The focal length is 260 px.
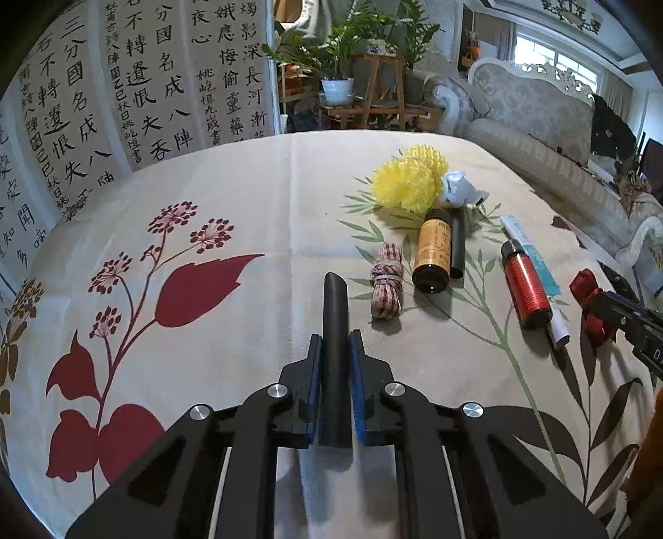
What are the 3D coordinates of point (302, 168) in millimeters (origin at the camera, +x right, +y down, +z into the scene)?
(-36, -123, 263)

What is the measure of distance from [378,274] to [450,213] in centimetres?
10.5

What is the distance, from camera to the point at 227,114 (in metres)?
0.731

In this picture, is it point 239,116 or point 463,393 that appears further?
point 239,116

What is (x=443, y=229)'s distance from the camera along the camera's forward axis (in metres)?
0.163

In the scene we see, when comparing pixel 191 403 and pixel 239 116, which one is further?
pixel 239 116

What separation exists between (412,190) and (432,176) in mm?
23

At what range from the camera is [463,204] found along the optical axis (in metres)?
0.199

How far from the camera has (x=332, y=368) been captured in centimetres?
11.0

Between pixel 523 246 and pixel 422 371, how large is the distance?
0.469 ft

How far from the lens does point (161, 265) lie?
16.8cm

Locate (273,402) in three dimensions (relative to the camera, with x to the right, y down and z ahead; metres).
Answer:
(-0.019, 0.037, 0.069)

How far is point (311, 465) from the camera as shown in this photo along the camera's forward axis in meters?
0.091

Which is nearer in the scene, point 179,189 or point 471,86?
point 179,189

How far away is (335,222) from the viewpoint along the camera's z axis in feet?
0.653

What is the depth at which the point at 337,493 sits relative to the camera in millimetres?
82

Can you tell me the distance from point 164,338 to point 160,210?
0.168m

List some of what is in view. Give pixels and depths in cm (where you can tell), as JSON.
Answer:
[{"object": "amber bottle", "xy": [433, 253], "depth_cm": 14.6}, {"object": "black tube", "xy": [335, 324], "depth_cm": 12.9}, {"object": "calligraphy screen", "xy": [137, 95]}, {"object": "floral tablecloth", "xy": [232, 232], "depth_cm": 19.1}, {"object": "red bottle", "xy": [525, 286], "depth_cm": 13.6}]
